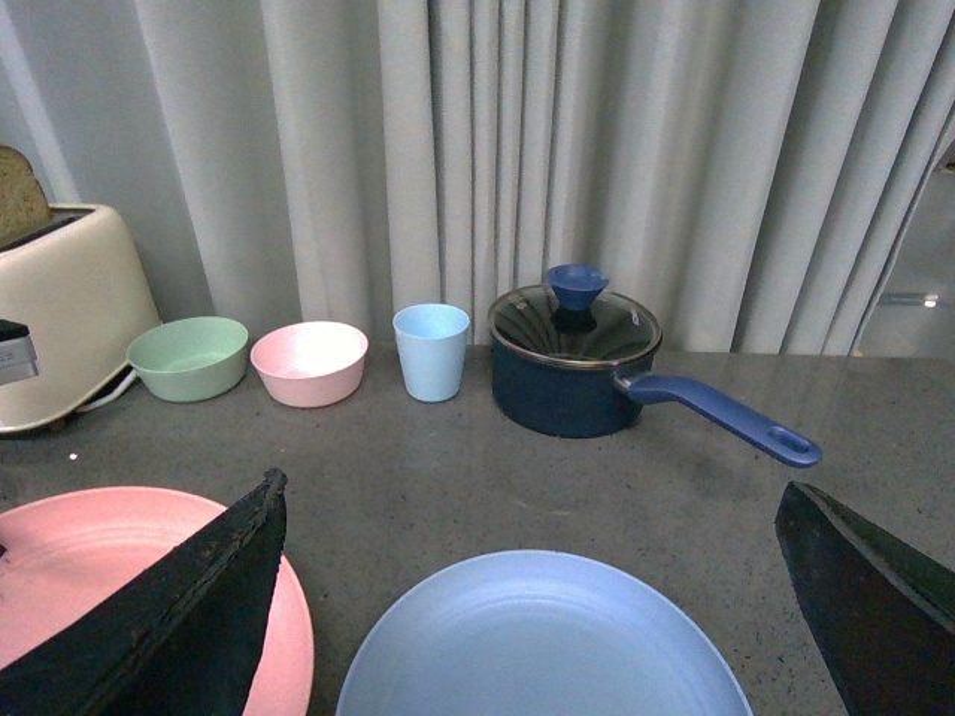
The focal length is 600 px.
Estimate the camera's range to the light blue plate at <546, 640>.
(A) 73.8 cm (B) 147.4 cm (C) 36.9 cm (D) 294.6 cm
(C)
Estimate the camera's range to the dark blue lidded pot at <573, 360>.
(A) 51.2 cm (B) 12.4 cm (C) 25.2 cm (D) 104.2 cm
(A)
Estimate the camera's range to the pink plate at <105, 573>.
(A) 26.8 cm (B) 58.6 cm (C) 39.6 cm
(C)
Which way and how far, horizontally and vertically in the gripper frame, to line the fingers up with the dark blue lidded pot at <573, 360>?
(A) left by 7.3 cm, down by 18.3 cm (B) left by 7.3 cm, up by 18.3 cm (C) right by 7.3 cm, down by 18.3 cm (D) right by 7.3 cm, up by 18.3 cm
(C)
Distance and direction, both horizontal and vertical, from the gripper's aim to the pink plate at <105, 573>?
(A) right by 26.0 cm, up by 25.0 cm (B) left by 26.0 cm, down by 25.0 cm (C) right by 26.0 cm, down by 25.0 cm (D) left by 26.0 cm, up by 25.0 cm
(B)
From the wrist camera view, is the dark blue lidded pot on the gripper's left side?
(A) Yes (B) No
(B)
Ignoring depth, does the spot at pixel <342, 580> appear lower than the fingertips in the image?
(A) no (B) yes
(B)
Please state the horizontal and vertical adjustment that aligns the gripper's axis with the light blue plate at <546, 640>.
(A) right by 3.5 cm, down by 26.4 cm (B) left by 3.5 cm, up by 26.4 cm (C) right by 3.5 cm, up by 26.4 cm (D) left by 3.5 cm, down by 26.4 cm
(A)
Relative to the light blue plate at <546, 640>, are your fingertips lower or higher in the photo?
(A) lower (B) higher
(B)
